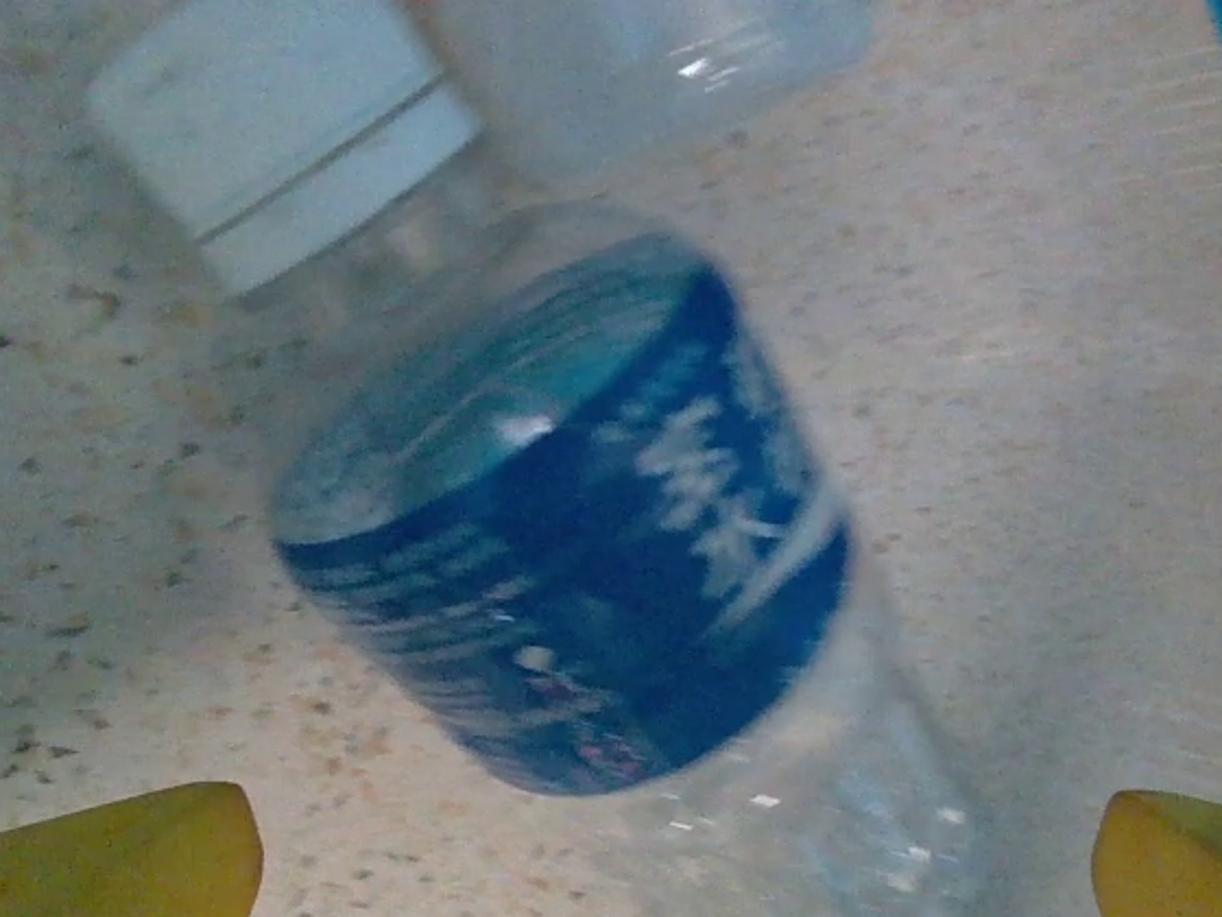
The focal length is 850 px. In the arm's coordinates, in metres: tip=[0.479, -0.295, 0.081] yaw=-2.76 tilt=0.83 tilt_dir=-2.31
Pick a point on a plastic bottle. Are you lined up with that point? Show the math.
Plastic bottle: at (557, 501)
Spot straight below the gripper: (619, 806)
Error right in the image ≈ -0.013 m
Error up in the image ≈ 0.038 m
Image right, in the arm's axes = (cos(yaw), sin(yaw)) = (cos(-2.76), sin(-2.76)) = (-0.928, -0.372)
Image up, in the arm's axes = (-sin(yaw), cos(yaw)) = (0.372, -0.928)
Move = error right · image right + error up · image up = -0.013 · (-0.928, -0.372) + 0.038 · (0.372, -0.928) = (0.026, -0.030) m
Goal = tip + move = (0.479, -0.295) + (0.026, -0.030) = (0.505, -0.325) m
Length of the move = √(0.026² + (-0.030)²) = 0.040 m
Lined up (within 0.02 m)? 0.040 ≥ 0.02, so no
